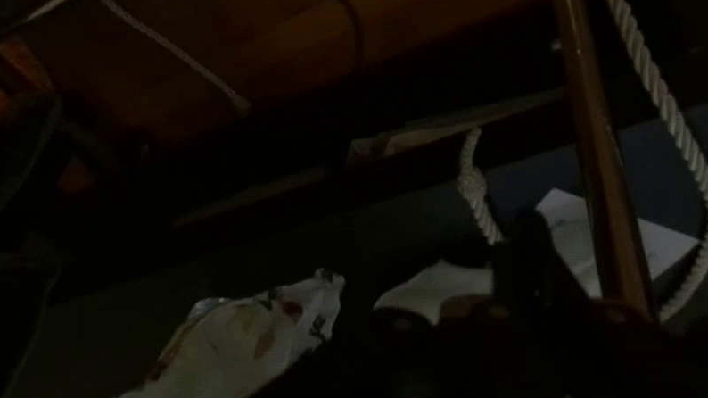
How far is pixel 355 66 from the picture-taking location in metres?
0.95

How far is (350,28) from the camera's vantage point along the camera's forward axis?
35.91 inches

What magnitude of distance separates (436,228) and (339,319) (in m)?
0.10

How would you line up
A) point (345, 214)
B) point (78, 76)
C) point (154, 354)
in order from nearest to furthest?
point (345, 214)
point (154, 354)
point (78, 76)

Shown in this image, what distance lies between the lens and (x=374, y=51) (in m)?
0.94

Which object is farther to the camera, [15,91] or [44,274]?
[15,91]

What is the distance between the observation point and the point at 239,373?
38.3 cm

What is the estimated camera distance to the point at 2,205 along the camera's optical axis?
54.0 cm

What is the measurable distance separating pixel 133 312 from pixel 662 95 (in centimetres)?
47.8

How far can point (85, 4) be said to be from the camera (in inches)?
37.27

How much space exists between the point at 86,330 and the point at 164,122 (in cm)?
51.8

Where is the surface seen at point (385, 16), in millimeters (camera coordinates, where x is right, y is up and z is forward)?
(44, 248, 893)

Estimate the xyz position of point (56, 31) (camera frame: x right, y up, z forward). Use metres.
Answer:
(-0.427, 0.241, 0.986)

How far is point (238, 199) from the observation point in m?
0.85

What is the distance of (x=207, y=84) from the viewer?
102.1 cm

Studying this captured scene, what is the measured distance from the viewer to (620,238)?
1.114ft

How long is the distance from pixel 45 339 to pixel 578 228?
1.693 ft

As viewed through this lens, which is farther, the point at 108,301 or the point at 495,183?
the point at 108,301

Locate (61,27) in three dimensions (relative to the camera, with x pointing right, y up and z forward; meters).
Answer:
(-0.418, 0.246, 0.980)

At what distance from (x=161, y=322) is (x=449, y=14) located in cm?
54.0

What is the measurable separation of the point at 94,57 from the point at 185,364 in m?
0.74

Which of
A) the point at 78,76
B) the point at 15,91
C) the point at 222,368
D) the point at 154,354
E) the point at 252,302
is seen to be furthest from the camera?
the point at 78,76

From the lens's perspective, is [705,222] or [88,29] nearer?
[705,222]
